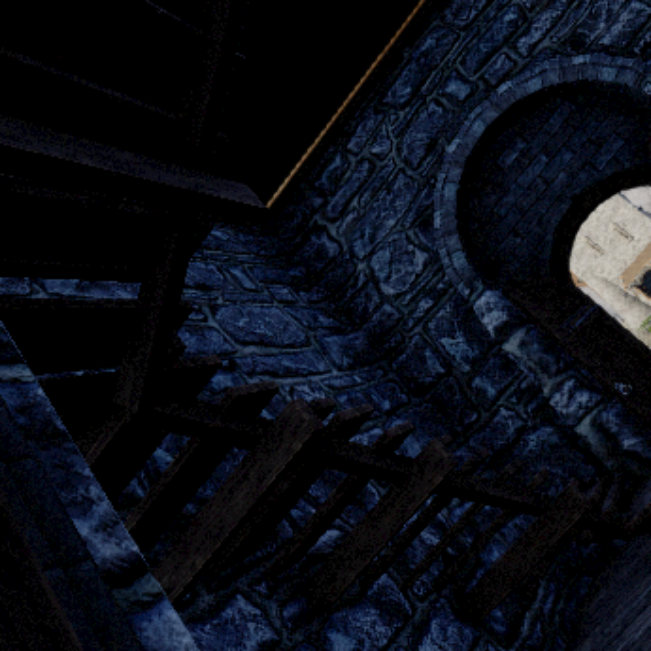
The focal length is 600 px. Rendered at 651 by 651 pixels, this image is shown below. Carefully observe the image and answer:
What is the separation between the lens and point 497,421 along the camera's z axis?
276 inches

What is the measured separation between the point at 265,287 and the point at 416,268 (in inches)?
72.6

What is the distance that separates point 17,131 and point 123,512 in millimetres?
2496

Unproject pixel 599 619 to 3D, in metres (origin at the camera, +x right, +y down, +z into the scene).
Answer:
(2.25, 2.34, 5.09)

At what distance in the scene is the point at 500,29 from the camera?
6766mm

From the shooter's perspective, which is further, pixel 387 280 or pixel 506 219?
pixel 387 280

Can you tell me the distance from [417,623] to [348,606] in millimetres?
612

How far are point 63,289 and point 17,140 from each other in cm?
331

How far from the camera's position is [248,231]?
8279mm

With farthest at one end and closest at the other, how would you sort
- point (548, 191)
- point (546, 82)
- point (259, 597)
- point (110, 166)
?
point (548, 191) > point (546, 82) > point (259, 597) > point (110, 166)

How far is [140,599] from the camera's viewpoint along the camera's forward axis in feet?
4.96

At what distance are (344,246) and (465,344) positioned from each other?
2088 millimetres

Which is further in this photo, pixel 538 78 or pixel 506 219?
pixel 506 219

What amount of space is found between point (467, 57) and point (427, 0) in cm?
95

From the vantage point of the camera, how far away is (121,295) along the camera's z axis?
17.7 feet

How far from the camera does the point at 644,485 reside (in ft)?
18.5

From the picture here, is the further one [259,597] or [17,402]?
[259,597]

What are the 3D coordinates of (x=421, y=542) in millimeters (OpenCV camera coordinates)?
(840, 1733, 5303)

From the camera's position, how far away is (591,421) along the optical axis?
6.20 meters

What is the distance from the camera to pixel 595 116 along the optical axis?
6576mm

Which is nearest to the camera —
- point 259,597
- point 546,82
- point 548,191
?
point 259,597

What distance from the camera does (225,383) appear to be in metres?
5.33

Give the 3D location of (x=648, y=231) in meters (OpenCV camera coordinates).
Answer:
(34.55, -9.96, 59.35)
